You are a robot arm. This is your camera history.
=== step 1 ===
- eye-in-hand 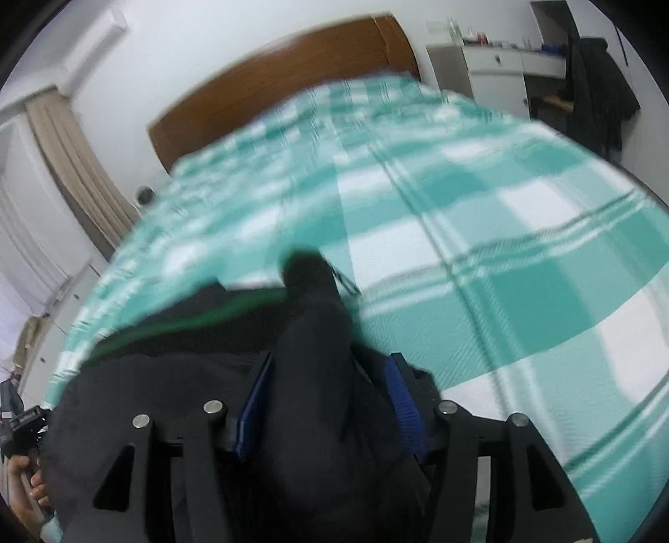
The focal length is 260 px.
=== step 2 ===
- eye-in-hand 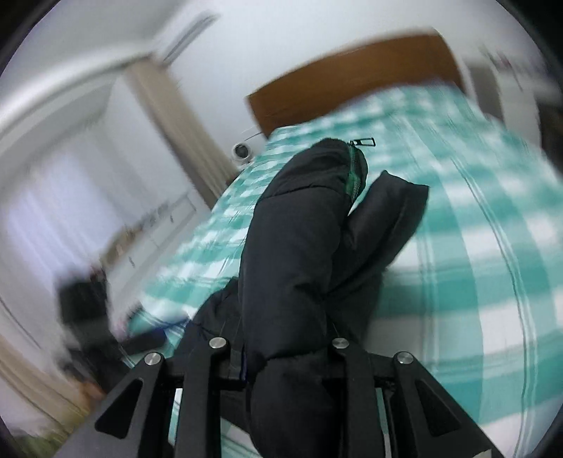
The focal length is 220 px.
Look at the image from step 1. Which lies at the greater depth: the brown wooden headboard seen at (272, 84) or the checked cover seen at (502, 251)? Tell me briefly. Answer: The brown wooden headboard.
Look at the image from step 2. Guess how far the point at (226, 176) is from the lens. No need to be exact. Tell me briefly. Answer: Roughly 244cm from the viewpoint.
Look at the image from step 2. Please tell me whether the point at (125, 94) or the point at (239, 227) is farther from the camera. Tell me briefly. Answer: The more distant is the point at (125, 94).
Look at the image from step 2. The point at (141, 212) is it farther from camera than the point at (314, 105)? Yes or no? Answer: yes
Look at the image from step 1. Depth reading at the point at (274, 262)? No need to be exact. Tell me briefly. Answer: It's about 30cm away.
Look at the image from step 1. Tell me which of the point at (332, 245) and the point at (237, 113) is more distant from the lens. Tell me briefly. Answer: It's the point at (237, 113).
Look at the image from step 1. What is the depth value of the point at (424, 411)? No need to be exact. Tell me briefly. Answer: 7cm, roughly.
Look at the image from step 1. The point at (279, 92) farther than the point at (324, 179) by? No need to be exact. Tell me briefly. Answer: Around 81cm, I think.
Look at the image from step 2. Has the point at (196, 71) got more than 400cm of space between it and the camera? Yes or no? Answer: no
